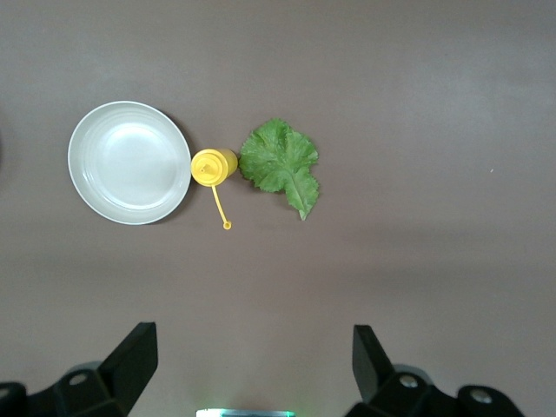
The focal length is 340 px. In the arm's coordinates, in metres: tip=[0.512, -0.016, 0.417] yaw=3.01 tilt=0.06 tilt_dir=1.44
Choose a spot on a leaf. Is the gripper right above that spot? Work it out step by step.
Leaf: pixel (279, 155)
Spot straight below the gripper: (271, 202)
Gap right in the image ~ 0.015 m
Gap up in the image ~ 0.080 m
Image right, in the arm's axes = (cos(yaw), sin(yaw)) = (cos(3.01), sin(3.01)) = (-0.991, 0.131)
Image up, in the arm's axes = (-sin(yaw), cos(yaw)) = (-0.131, -0.991)
Move = gap right * image right + gap up * image up = 0.015 * (-0.991, 0.131) + 0.080 * (-0.131, -0.991) = (-0.025, -0.077) m
New position = tip + move = (0.512, -0.016) + (-0.025, -0.077) = (0.487, -0.093) m
Distance to move = sqrt((-0.025)**2 + (-0.077)**2) = 0.081 m
Lined up (within 0.02 m)? 0.081 >= 0.02, so no
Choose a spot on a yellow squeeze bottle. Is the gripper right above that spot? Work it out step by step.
Yellow squeeze bottle: pixel (213, 165)
Spot straight below the gripper: (271, 202)
Gap right in the image ~ -0.068 m
Gap up in the image ~ 0.071 m
Image right, in the arm's axes = (cos(yaw), sin(yaw)) = (cos(3.01), sin(3.01)) = (-0.991, 0.131)
Image up, in the arm's axes = (-sin(yaw), cos(yaw)) = (-0.131, -0.991)
Move = gap right * image right + gap up * image up = -0.068 * (-0.991, 0.131) + 0.071 * (-0.131, -0.991) = (0.058, -0.079) m
New position = tip + move = (0.512, -0.016) + (0.058, -0.079) = (0.570, -0.095) m
Distance to move = sqrt(0.058**2 + (-0.079)**2) = 0.098 m
Lined up (within 0.02 m)? 0.098 >= 0.02, so no
